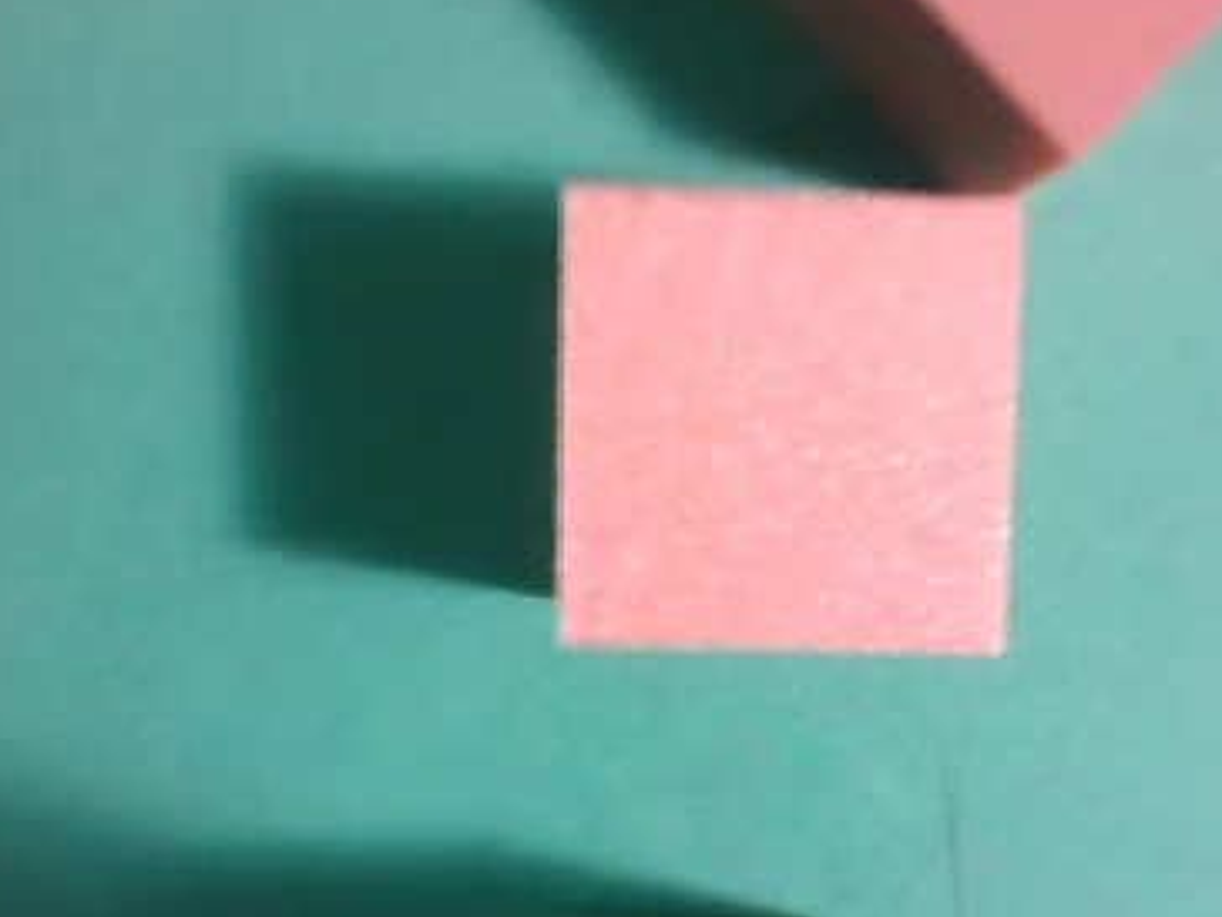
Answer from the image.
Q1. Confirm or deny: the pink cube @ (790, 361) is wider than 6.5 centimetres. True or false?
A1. False.

